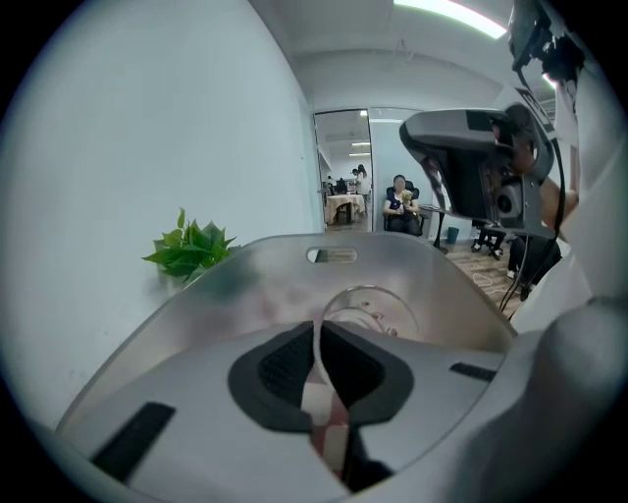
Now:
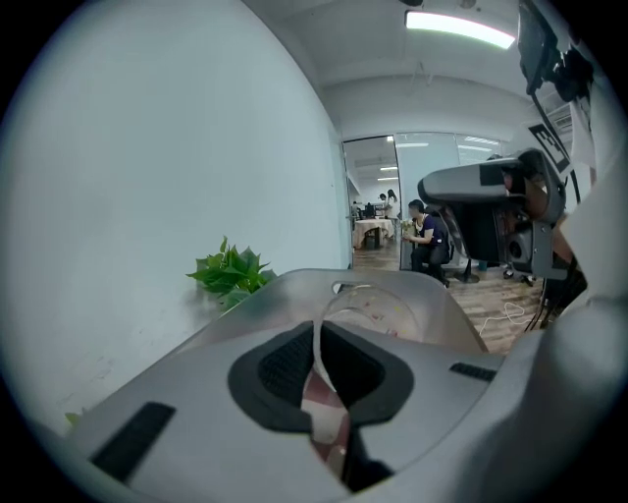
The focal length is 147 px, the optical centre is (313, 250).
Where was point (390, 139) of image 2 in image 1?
[363, 113]
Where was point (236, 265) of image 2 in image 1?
[198, 242]
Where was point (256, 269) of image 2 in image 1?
[221, 245]
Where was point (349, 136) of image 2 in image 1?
[321, 108]
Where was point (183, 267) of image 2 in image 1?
[140, 251]
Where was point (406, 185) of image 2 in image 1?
[379, 161]
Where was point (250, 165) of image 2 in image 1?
[211, 132]
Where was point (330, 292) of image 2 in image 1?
[305, 261]
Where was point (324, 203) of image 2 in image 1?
[294, 177]
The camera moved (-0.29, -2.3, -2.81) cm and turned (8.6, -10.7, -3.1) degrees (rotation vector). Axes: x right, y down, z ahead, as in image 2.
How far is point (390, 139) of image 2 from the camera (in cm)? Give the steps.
Match in image 1: (363, 113)
Lens distortion: too large to triangulate
Estimated depth ≈ 191.5 cm
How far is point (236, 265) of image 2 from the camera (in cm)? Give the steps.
Match in image 1: (198, 242)
Lens distortion: too large to triangulate
Estimated depth ≈ 35.6 cm
